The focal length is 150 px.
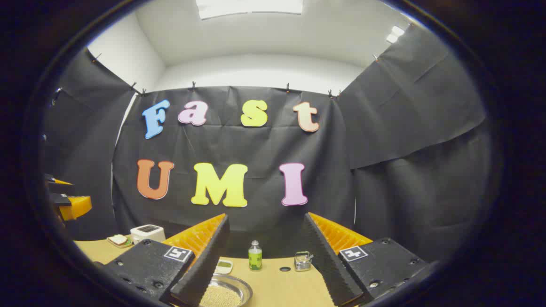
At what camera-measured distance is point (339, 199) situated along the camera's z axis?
0.894 metres

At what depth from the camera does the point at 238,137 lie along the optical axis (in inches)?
39.11

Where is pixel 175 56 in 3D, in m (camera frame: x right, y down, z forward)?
(-1.571, -1.860, 1.599)

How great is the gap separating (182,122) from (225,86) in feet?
1.594

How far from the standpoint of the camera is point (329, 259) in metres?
0.071

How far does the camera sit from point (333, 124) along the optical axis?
1.073 metres

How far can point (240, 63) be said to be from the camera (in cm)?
182.3

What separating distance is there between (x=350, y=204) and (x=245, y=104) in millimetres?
1106

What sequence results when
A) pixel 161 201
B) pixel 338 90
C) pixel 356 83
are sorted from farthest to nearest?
pixel 338 90 → pixel 356 83 → pixel 161 201

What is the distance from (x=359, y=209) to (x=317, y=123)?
0.743 m

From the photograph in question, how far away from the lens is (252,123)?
1032mm

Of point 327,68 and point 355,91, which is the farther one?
point 327,68

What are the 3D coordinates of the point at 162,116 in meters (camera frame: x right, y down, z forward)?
(-0.823, -0.322, 0.878)

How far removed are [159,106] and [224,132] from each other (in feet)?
2.084

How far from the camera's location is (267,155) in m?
0.976

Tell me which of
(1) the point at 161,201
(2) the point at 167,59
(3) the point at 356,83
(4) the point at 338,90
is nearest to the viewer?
(1) the point at 161,201

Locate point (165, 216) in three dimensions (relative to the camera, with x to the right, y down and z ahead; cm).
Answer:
(-70.2, 46.4, 72.5)

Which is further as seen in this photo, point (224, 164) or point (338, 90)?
point (338, 90)

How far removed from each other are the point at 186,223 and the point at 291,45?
2828 millimetres

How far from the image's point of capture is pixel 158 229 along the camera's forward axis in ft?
1.810

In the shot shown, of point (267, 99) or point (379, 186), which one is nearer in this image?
point (379, 186)

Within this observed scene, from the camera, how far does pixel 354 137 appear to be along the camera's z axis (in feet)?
3.031

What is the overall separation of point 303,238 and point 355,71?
9.854 ft
